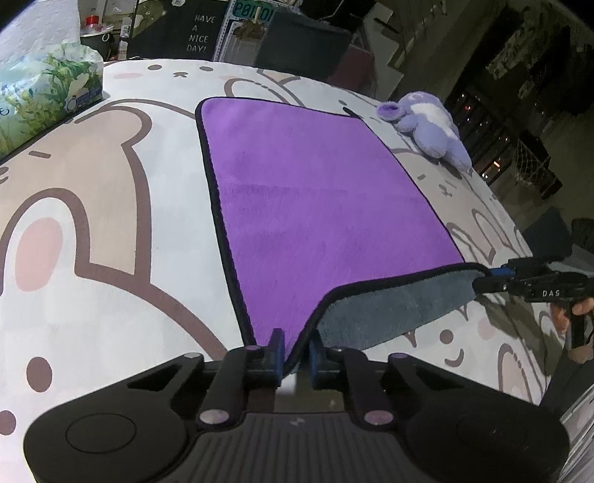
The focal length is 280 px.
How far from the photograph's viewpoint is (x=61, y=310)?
11.9cm

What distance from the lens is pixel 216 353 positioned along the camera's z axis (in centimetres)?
14.6

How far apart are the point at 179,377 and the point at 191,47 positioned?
81.20 inches

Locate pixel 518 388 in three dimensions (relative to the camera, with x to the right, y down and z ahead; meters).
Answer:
(0.279, 0.171, 0.226)

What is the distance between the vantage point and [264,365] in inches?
3.64

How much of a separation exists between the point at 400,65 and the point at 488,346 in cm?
250.7

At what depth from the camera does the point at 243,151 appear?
26.3cm

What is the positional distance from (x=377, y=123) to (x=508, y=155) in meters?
2.468

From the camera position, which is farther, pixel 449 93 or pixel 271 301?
pixel 449 93

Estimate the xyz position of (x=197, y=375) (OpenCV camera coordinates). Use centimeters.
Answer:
(-3.4, 4.4, 8.2)

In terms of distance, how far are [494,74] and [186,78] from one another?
2.222 metres

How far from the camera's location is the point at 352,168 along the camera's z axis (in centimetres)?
32.3

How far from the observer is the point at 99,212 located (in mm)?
169

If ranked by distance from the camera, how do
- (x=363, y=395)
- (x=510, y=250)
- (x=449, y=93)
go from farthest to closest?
(x=449, y=93)
(x=510, y=250)
(x=363, y=395)

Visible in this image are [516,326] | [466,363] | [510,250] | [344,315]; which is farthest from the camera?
[510,250]

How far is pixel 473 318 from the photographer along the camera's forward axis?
258 mm

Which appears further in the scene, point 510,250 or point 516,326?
point 510,250

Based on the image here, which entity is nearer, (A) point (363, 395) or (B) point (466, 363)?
(A) point (363, 395)

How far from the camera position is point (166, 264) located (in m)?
0.168

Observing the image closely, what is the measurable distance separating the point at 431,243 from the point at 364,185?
0.104 metres

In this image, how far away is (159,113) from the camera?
267 mm

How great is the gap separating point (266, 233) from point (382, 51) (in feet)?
7.702

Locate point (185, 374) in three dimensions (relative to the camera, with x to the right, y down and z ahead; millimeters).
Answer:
(-36, 41, 76)
